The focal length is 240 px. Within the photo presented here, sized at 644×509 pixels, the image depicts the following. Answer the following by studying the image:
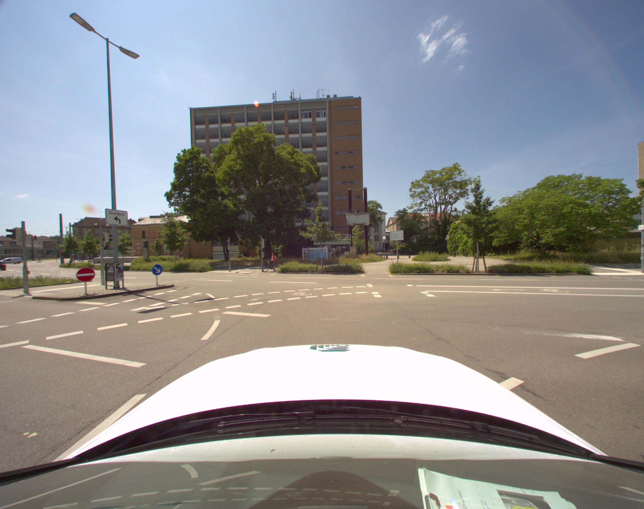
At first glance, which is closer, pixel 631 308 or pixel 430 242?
pixel 631 308

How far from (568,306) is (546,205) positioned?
18.7 meters

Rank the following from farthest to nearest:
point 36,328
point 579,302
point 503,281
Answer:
1. point 503,281
2. point 579,302
3. point 36,328

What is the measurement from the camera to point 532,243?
29604mm

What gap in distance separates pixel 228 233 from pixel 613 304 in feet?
108

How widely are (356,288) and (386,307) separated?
13.6ft

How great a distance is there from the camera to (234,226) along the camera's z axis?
101ft

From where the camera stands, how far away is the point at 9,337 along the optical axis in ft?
16.1

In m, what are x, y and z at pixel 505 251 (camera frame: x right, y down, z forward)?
(23.65, -0.22, 31.90)

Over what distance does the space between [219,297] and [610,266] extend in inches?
1083

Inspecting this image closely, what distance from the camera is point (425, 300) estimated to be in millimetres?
7957

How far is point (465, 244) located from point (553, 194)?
1518cm

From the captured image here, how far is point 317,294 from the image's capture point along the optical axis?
9547mm

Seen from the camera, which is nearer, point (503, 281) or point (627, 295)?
point (627, 295)

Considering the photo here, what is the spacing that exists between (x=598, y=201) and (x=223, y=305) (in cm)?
2733

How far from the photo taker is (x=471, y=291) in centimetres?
974

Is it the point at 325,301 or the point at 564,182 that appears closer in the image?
the point at 325,301

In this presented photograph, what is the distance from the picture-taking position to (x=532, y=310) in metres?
6.32

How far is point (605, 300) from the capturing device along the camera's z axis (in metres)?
7.51

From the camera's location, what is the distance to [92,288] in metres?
13.3

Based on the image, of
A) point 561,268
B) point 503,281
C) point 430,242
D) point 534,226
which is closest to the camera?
point 503,281

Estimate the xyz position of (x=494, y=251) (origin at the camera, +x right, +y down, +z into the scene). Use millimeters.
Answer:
(21884, -198, 31465)

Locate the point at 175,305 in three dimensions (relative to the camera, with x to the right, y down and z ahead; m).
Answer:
(-4.95, 1.71, 7.92)
